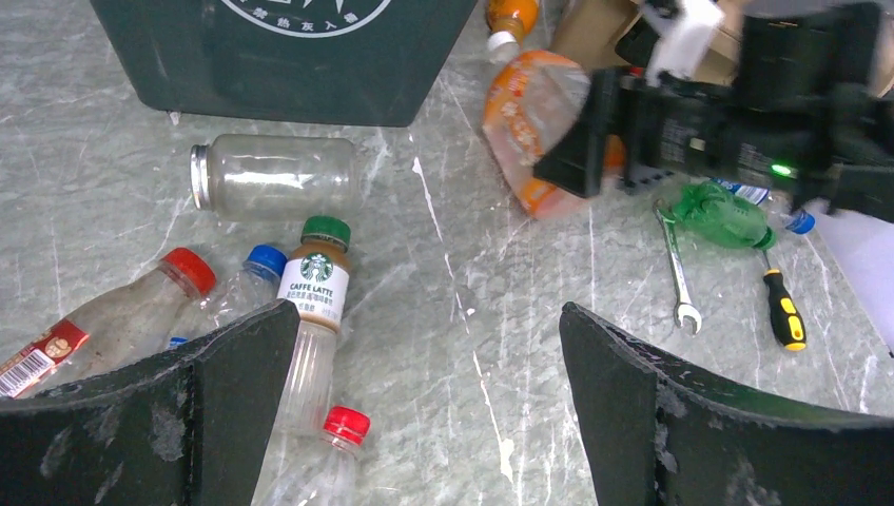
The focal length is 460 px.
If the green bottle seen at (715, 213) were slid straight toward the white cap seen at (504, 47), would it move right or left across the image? left
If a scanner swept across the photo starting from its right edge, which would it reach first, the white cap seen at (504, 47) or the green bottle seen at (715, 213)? the green bottle
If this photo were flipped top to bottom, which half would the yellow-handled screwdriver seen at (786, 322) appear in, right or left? right
